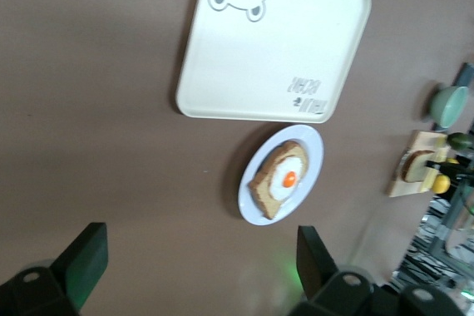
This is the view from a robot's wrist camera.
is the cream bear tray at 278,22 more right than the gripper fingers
Yes.
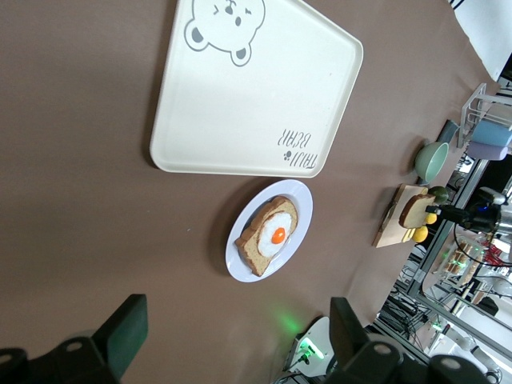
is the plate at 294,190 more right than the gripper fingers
Yes.
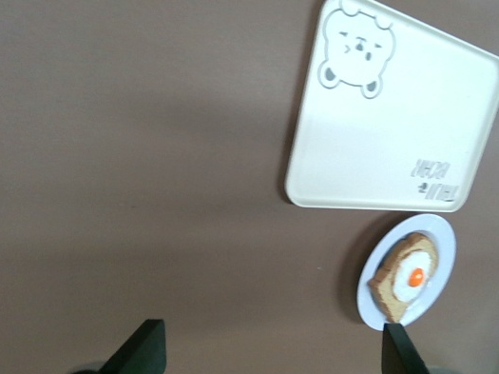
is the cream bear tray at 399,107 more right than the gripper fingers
Yes.
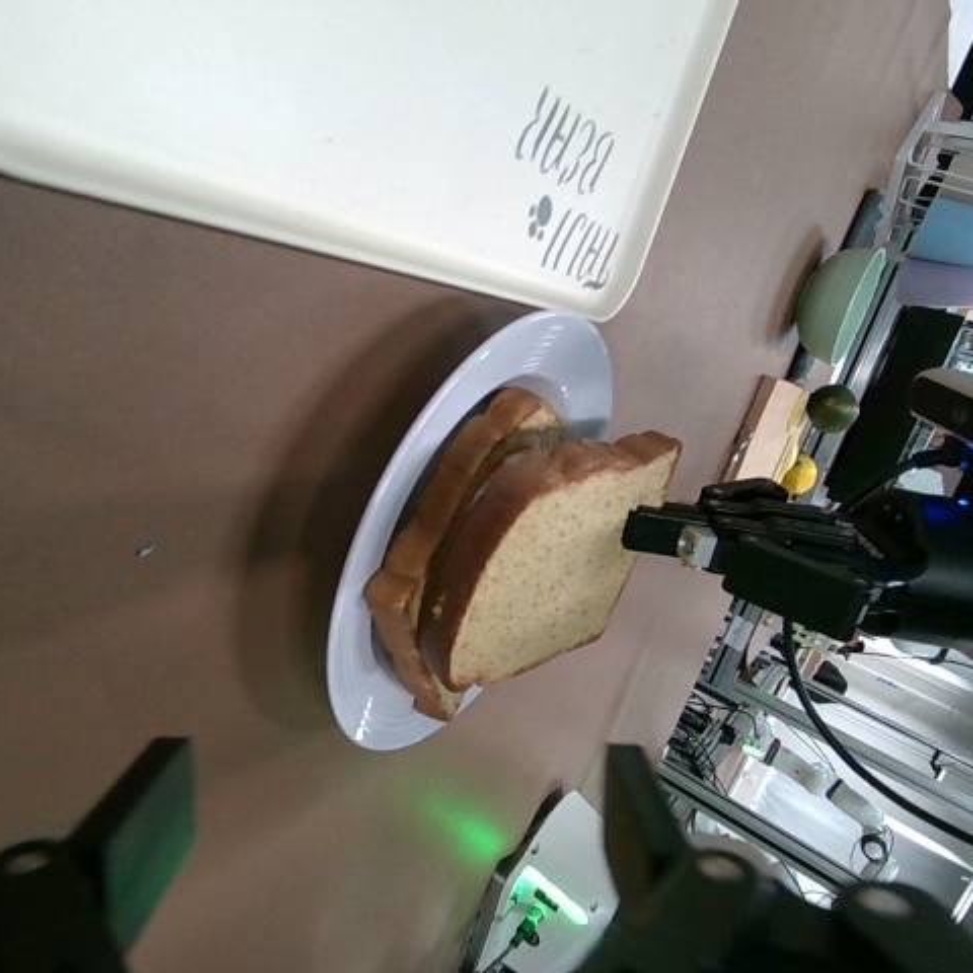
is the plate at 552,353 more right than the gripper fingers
Yes.
